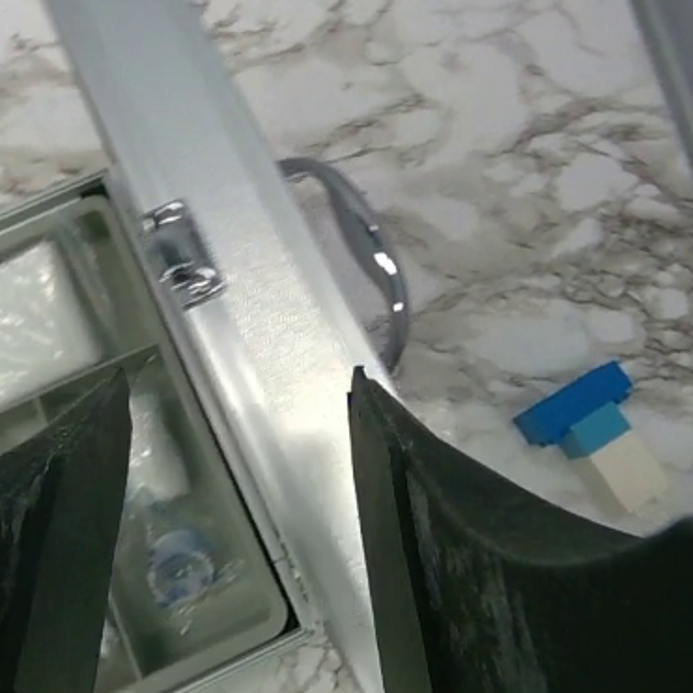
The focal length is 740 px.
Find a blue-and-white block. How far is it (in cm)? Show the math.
Position in the image: (587, 434)
Opposite edges: (563, 387), (637, 508)
Size in the image = sqrt((637 - 563)^2 + (508 - 387)^2) = 142 px
Actual size ≈ 7.9 cm
Distance = focal length * actual size / size in the image = 740 * 7.9 / 142 = 41.2 cm
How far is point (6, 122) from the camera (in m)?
0.530
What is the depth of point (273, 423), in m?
0.188
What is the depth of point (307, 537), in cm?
18.1
